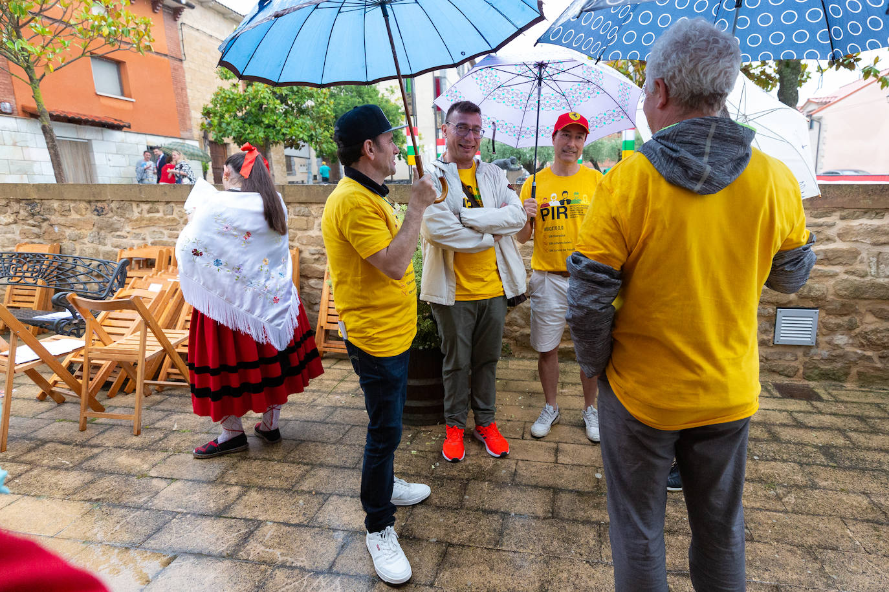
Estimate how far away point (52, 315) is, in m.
4.355
